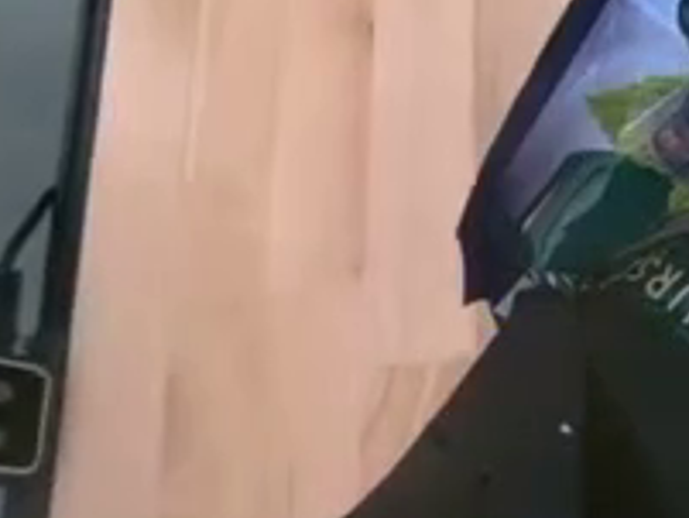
Q: Quick sanity check: the surface at column 262, row 358 more than 60 centimeters out from the camera?
a: Yes b: No
A: b
Q: What's the range from the camera to the surface at column 423, row 379?
a: 65.5 centimeters b: 108.3 centimeters c: 39.6 centimeters
A: c
Q: how far apart the surface at column 262, row 358 and the surface at column 659, row 248
a: 33.5 centimeters b: 57.1 centimeters
A: a
Q: camera to the surface at column 221, row 97 distance pls
a: 48.7 centimeters b: 99.0 centimeters c: 409.2 centimeters d: 201.2 centimeters
A: a
Q: Please tell me the depth of the surface at column 567, row 56 as seen from the camera.
a: 15.7 centimeters b: 10.9 centimeters
A: b
